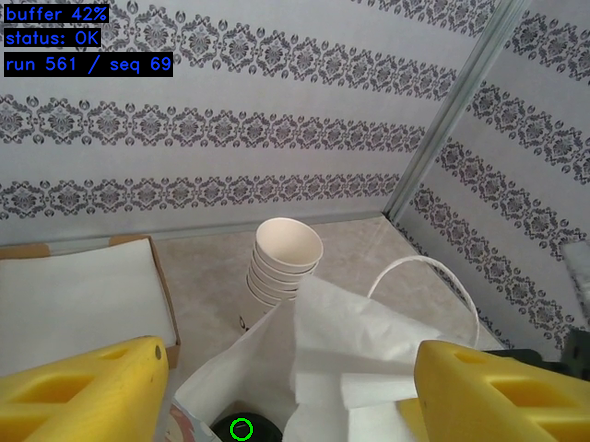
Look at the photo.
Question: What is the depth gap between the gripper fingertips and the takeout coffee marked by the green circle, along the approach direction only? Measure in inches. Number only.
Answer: 5.9

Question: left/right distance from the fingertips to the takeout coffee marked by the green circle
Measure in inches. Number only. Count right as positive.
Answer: -1.8

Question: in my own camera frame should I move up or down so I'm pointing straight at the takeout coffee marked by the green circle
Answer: down

